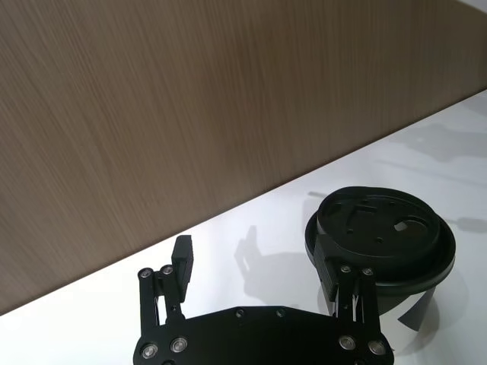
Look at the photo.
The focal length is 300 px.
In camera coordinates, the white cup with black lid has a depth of 161 millimetres.
